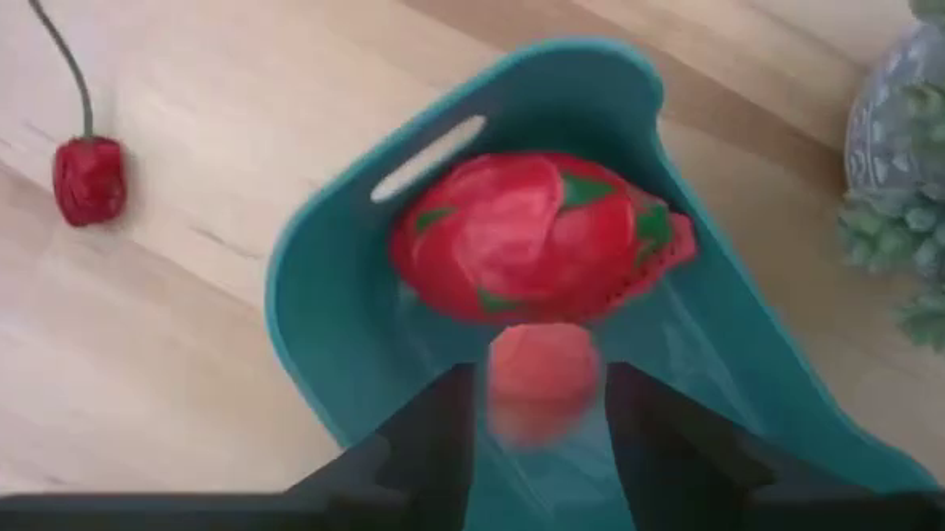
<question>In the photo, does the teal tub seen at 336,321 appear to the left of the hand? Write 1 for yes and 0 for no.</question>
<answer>1</answer>
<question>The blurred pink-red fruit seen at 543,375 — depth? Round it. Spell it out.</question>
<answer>four inches</answer>
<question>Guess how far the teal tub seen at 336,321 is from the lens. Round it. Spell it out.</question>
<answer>five inches</answer>
